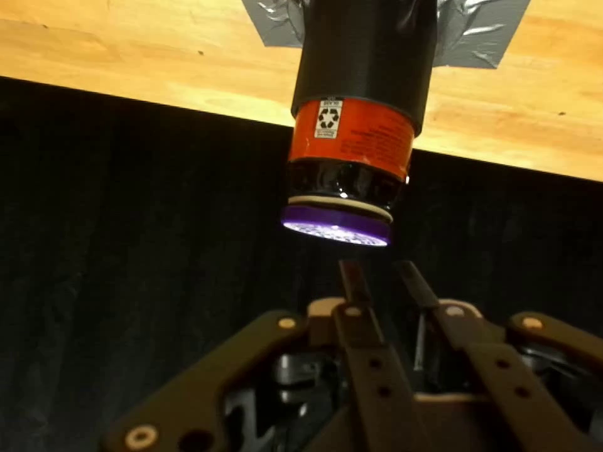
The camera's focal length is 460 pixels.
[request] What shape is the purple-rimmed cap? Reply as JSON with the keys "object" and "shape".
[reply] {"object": "purple-rimmed cap", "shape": "round"}
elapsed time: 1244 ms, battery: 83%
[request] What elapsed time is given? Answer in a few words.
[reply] 1244 ms
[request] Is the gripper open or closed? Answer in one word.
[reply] Open
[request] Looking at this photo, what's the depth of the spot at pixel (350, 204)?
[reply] Around 0.250 meters.
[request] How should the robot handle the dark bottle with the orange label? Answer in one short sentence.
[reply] Grip it gently but firmly around its sides, and keep it steady so it doesn't slip.
